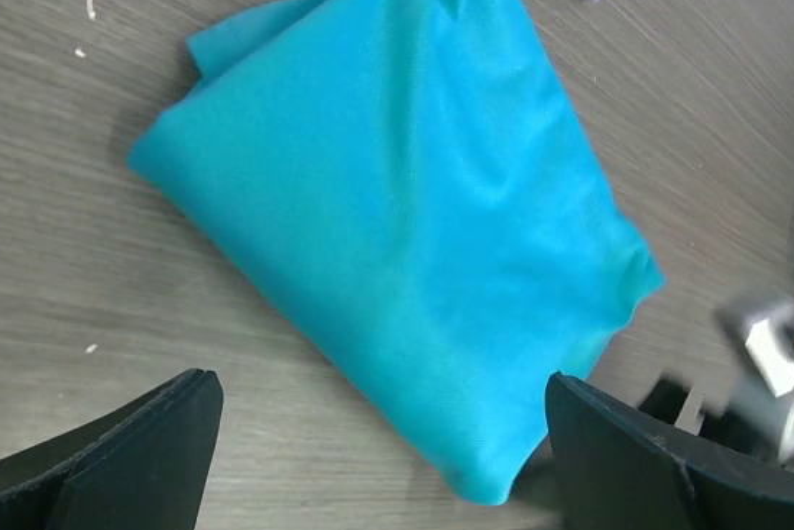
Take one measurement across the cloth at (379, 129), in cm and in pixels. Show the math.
Real size ≈ 23.4 cm
Edge pixels: (258, 8), (601, 350)
Size in the image = √((601 - 258)² + (350 - 8)²) = 484 px
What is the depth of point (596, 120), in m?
0.37
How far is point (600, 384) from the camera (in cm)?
39.4
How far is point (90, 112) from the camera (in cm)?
19.5
